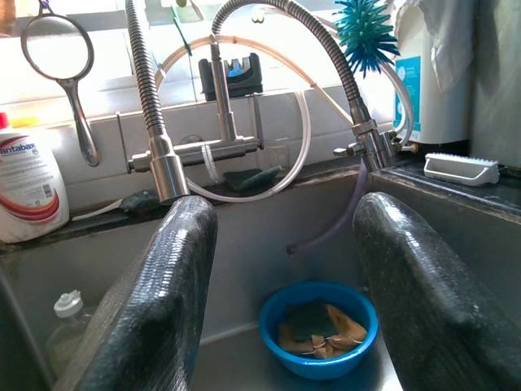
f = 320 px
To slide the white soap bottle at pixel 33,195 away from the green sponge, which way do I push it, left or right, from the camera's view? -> left
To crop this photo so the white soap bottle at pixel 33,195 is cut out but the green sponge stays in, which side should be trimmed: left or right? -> left
